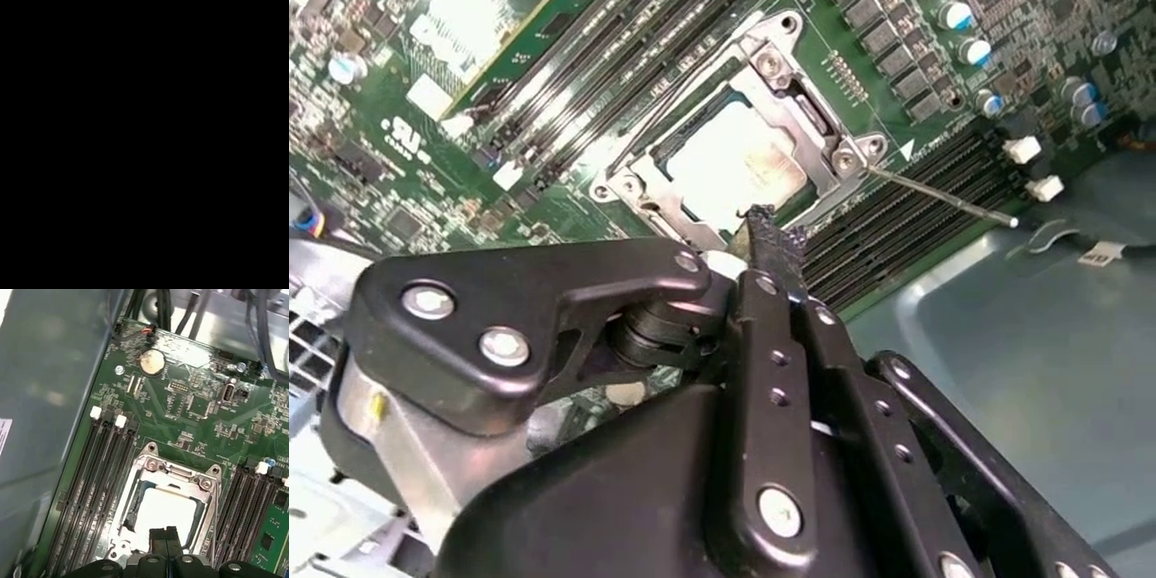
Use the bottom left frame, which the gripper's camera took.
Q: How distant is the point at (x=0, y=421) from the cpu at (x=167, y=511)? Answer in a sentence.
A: The real-world distance between the cpu at (x=167, y=511) and the point at (x=0, y=421) is approximately 14.4 centimetres.
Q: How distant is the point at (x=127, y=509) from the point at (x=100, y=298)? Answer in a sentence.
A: Taking depth into account, the point at (x=100, y=298) and the point at (x=127, y=509) are 15.7 centimetres apart.
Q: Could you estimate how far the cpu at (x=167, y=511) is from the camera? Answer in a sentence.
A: Along the camera's viewing axis, the cpu at (x=167, y=511) is 21.6 centimetres out.
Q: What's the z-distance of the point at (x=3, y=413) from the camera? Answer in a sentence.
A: Relative to the camera, the point at (x=3, y=413) sits at a depth of 11.6 centimetres.
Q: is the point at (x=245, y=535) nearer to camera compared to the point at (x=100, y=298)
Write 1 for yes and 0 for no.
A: 0
